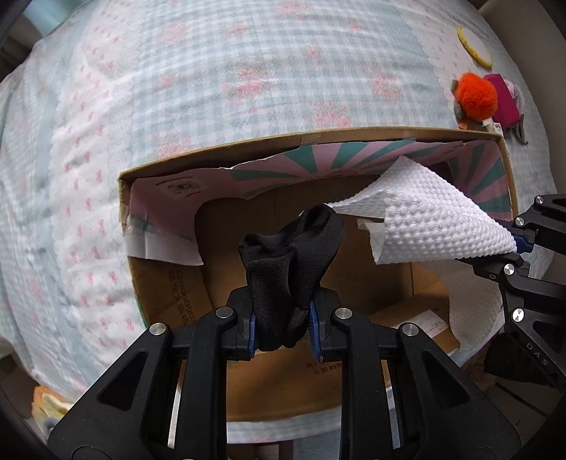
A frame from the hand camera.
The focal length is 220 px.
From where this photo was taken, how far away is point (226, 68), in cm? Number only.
19.2

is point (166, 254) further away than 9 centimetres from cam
Yes.

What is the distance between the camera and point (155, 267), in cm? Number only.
12.2

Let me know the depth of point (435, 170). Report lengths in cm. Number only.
20.7

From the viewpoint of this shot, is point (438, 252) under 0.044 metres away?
No.

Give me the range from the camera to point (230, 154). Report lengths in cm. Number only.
10.9

